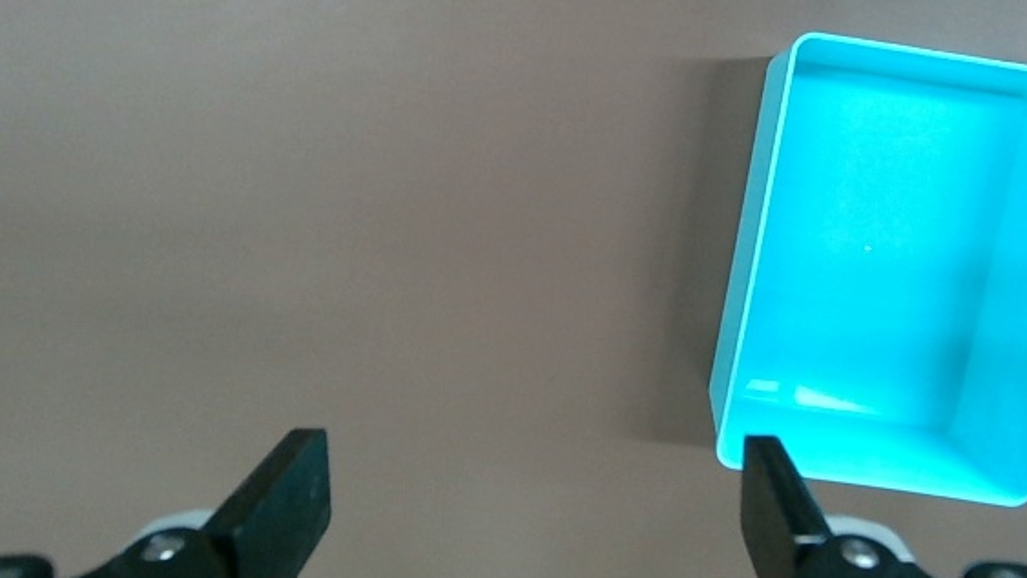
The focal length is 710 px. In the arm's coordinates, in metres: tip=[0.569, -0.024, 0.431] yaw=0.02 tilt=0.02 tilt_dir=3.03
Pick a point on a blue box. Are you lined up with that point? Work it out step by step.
Blue box: pixel (739, 301)
Where the gripper would land: (579, 204)
Offset right in the image ≈ 0.120 m
Offset up in the image ≈ -0.064 m
Image right, in the arm's axes = (cos(yaw), sin(yaw)) = (cos(0.02), sin(0.02)) = (1.000, 0.020)
Image up, in the arm's axes = (-sin(yaw), cos(yaw)) = (-0.020, 1.000)
Move = offset right × image right + offset up × image up = 0.120 × (1.000, 0.020) + (-0.064) × (-0.020, 1.000) = (0.121, -0.062) m
Goal = tip + move = (0.569, -0.024) + (0.121, -0.062) = (0.690, -0.086) m
Distance to move = √(0.121² + (-0.062)²) = 0.136 m
Lined up (within 0.02 m)? 0.136 ≥ 0.02, so no
